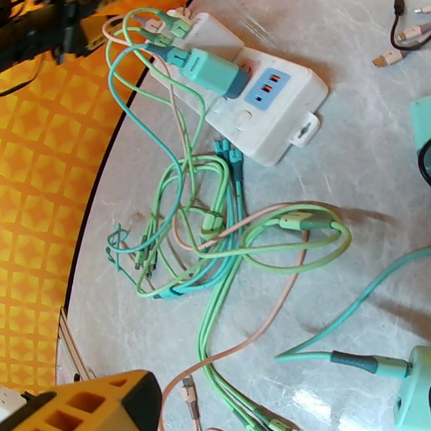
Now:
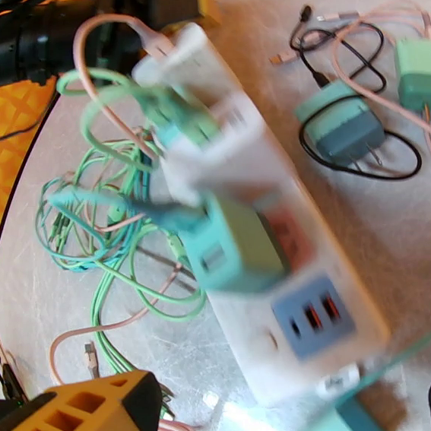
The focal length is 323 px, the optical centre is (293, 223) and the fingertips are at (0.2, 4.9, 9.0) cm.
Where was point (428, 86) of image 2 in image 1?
out of view
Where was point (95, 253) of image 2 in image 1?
[191, 276]
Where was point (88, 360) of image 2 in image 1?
[186, 395]
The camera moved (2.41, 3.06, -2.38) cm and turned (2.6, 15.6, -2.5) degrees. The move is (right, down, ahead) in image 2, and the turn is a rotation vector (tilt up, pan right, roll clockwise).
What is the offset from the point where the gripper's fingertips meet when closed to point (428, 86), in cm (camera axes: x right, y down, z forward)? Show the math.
Match in image 1: out of view, so can't triangulate
Depth ≈ 16.5 cm
Right of the camera ≈ 8.0 cm
Down from the camera ≈ -8.2 cm
From the fingertips = (right, down, depth) - fingertips = (8.0, -8.2, 16.5) - (0.2, 4.9, 9.0) = (7.8, -13.1, 7.5) cm
Between the fingers? no
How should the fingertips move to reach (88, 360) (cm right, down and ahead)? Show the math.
Match in image 1: (186, 395)
Lens distortion: too large to triangulate
Depth ≈ 21.7 cm
Right of the camera ≈ -18.2 cm
Down from the camera ≈ 12.1 cm
From the fingertips = (right, down, depth) - fingertips = (-18.2, 12.1, 21.7) - (0.2, 4.9, 9.0) = (-18.4, 7.2, 12.7) cm
Between the fingers? no
